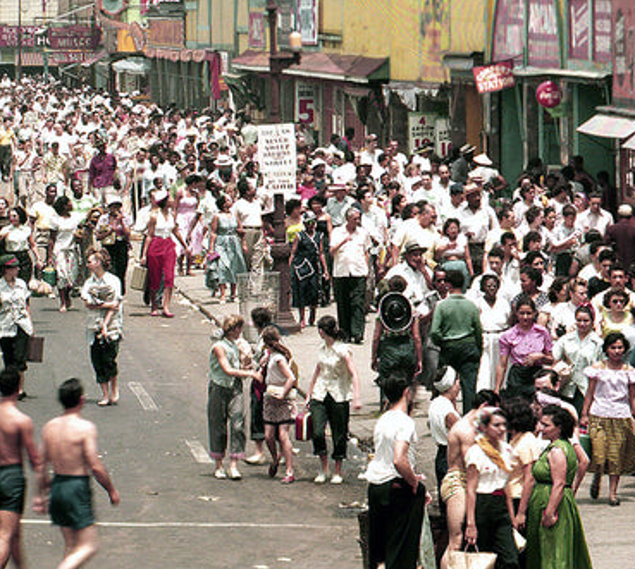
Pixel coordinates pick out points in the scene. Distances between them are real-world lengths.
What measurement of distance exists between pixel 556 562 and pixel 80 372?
11286mm

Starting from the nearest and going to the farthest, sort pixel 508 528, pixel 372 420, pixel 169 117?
pixel 508 528, pixel 372 420, pixel 169 117

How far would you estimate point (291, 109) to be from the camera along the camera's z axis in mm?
67154

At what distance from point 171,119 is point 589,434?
41512 millimetres

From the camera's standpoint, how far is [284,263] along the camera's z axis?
28.1 metres

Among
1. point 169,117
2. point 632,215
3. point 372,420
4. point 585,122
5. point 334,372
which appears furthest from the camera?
point 169,117

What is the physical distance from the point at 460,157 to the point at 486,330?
2003 cm

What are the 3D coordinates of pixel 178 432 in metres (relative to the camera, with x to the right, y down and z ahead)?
(-1.24, 1.32, 19.64)

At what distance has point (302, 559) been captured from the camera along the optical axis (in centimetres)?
1475

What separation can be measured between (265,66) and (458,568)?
53.8 m

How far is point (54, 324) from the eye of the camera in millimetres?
27952

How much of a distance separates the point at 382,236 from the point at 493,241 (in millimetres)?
2805

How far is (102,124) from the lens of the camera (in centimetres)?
5648

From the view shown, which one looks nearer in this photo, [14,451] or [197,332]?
[14,451]

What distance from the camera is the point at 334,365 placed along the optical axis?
17.1m

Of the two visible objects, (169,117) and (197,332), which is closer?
(197,332)

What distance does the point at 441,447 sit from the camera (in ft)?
49.8

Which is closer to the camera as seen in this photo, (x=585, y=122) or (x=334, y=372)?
(x=334, y=372)

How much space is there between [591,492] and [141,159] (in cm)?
2395

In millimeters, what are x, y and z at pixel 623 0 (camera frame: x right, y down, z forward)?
(4527, -4195, 32068)

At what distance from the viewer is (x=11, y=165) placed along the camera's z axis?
50.8m

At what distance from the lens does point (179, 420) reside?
20308 mm

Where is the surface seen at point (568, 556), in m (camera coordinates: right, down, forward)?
(1.46, 1.58, 12.72)
